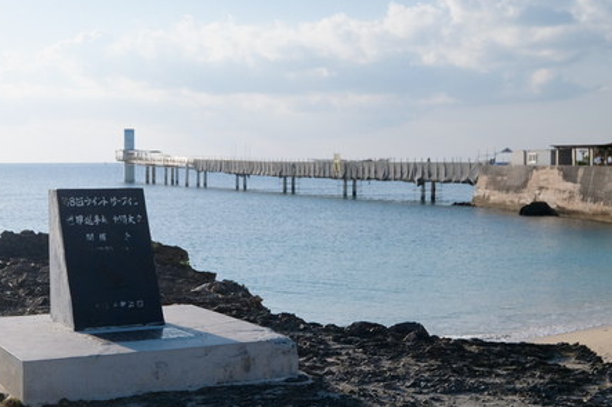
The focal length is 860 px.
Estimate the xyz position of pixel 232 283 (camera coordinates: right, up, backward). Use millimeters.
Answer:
(-1153, -1258, -13473)

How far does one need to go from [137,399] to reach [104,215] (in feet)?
6.18

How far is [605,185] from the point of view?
4271cm

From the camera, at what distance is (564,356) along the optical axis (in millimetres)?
9433

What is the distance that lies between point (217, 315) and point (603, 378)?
3.38m

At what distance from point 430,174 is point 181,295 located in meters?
47.4

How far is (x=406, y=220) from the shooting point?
4720 cm

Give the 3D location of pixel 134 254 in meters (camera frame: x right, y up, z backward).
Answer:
(-1.47, -0.44, -7.28)

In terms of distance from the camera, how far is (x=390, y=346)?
29.4 ft

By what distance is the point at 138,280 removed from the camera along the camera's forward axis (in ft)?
23.6

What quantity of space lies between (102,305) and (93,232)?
647 mm

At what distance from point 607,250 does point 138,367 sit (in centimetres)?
2663

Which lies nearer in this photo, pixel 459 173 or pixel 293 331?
pixel 293 331

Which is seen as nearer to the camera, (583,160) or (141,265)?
(141,265)

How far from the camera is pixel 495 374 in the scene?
777 centimetres

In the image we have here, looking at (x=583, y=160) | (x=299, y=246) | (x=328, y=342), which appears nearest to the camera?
(x=328, y=342)

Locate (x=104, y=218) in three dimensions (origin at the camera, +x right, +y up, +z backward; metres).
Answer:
(-1.73, -0.13, -7.27)

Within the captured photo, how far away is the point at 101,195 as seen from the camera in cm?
732

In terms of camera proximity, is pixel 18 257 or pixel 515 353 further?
pixel 18 257

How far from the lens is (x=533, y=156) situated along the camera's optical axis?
166 feet

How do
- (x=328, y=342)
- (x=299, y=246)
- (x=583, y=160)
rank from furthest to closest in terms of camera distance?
(x=583, y=160)
(x=299, y=246)
(x=328, y=342)

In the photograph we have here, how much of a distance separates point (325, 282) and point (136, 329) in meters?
15.8

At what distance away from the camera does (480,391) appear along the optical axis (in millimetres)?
7064
